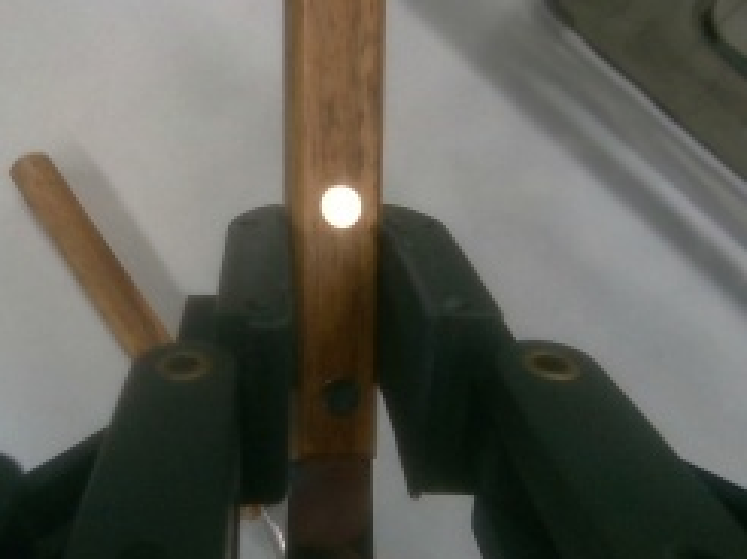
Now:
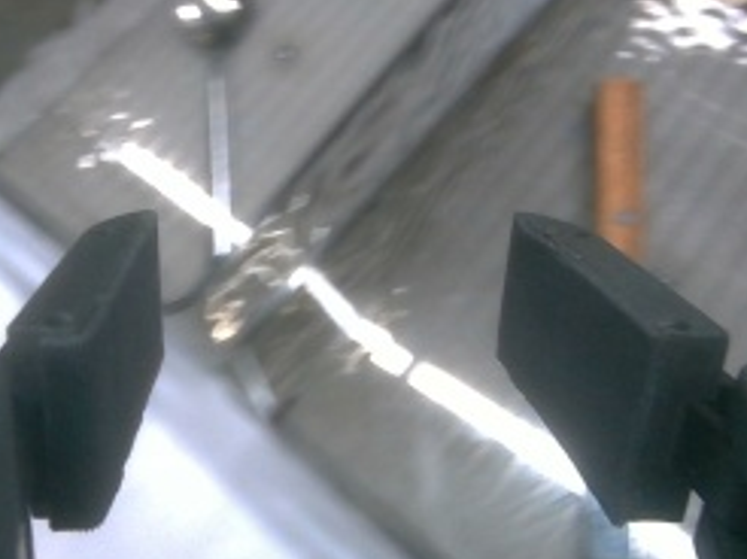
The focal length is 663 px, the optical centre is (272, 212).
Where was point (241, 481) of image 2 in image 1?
[493, 60]
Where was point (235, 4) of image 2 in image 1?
out of view
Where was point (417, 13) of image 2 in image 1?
out of view
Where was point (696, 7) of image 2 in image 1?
out of view
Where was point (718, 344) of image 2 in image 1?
on the gripper
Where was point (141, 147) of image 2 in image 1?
out of view
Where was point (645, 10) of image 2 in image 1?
out of view
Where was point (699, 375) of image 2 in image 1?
on the gripper
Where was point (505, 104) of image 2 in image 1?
out of view
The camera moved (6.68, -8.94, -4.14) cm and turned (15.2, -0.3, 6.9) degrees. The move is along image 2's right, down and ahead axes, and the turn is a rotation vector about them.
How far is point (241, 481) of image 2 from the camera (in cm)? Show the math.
Same point in image 1: (493, 60)
Lens distortion: small
With the camera's turn undone = (493, 60) rotated by (-15.2, 0.3, -6.9) degrees = (481, 213)
Shift in y = 213 - 481 = -268 px
Pixels from centre = 213 - 212 = 1 px
Depth = (focal length × move down - pixels from centre × move ahead) / shift = (663 × (-8.94) - 1 × (-4.14)) / (-268) = (-5927.22 - (-4.14)) / (-268) = -5923.08 / (-268) = 22.1 cm
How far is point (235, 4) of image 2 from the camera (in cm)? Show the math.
Same point in image 1: out of view, so can't triangulate
Depth ≈ 29.3 cm
